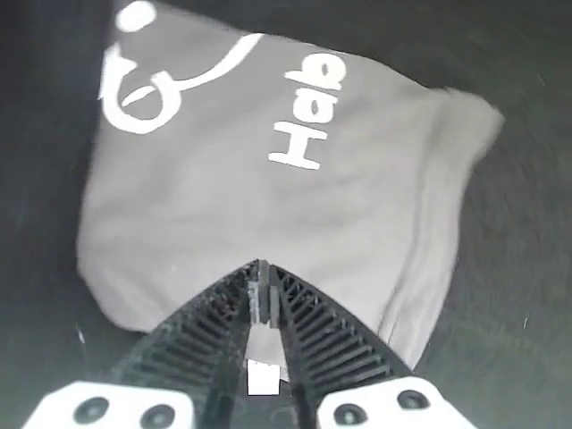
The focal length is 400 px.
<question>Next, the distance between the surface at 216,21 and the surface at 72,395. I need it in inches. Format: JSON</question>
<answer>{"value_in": 6.9}</answer>
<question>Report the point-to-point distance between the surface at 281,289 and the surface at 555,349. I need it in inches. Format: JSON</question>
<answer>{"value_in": 7.8}</answer>
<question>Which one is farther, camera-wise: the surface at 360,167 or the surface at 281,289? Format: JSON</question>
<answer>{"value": "surface at 360,167"}</answer>
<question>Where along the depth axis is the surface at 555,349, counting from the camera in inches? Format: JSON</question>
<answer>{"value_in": 8.9}</answer>
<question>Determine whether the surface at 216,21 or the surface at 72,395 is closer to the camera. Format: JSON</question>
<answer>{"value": "surface at 72,395"}</answer>
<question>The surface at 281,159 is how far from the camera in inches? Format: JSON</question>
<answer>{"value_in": 8.3}</answer>
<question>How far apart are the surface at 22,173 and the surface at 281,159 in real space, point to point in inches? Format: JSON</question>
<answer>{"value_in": 5.4}</answer>
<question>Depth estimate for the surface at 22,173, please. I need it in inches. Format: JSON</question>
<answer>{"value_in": 8.4}</answer>
